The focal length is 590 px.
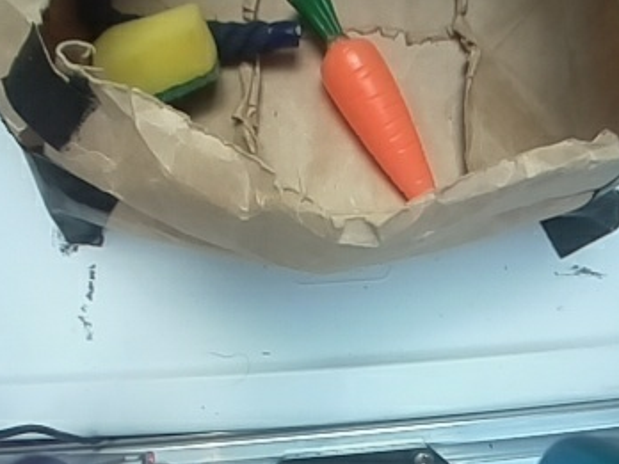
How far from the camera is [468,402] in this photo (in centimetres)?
27.2

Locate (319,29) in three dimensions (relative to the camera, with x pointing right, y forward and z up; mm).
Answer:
(5, 280, 94)

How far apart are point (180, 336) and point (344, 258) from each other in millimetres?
141

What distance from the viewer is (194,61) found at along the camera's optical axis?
260 mm

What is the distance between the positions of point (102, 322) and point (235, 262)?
0.07 meters

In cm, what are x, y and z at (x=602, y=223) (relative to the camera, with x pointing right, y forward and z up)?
(13.8, 27.8, 0.5)

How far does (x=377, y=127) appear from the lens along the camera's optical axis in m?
0.28

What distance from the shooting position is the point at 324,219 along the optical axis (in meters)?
0.15

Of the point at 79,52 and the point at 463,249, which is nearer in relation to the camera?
the point at 79,52

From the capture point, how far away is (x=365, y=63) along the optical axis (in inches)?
10.83

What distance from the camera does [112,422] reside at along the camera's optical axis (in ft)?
0.89

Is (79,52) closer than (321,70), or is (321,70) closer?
(79,52)

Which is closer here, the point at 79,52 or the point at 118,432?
the point at 79,52

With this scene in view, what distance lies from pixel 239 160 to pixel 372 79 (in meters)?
0.14

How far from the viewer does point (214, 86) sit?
11.40 inches

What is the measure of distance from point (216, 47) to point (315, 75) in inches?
1.97

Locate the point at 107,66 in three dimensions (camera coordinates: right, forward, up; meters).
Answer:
(-0.086, 0.254, 0.071)

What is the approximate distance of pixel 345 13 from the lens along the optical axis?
0.30 metres

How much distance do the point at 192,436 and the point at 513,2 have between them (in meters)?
0.26

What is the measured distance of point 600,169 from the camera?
0.536ft

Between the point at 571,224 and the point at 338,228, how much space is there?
0.17 m
